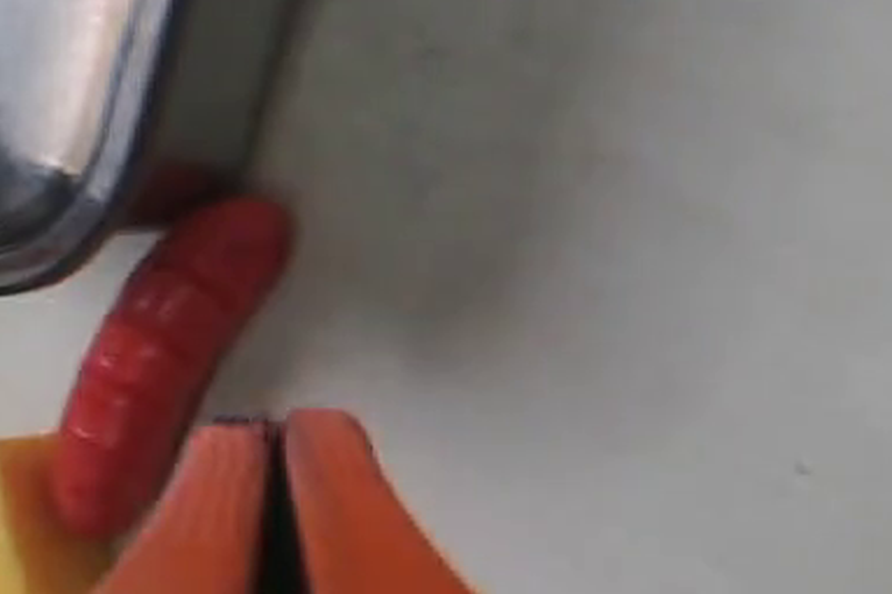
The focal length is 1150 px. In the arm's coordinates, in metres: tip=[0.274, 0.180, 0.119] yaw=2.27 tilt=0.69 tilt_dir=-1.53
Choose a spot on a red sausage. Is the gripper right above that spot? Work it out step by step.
Red sausage: at (196, 292)
Where the gripper would land: (633, 380)
Gap right in the image ≈ -0.093 m
Gap up in the image ≈ 0.014 m
Image right, in the arm's axes = (cos(yaw), sin(yaw)) = (cos(2.27), sin(2.27)) = (-0.644, 0.765)
Image up, in the arm's axes = (-sin(yaw), cos(yaw)) = (-0.765, -0.644)
Move = gap right * image right + gap up * image up = -0.093 * (-0.644, 0.765) + 0.014 * (-0.765, -0.644) = (0.049, -0.080) m
Goal = tip + move = (0.274, 0.180) + (0.049, -0.080) = (0.323, 0.100) m
Distance to move = sqrt(0.049^2 + (-0.080)^2) = 0.094 m
Lined up (within 0.02 m)? 0.094 >= 0.02, so no
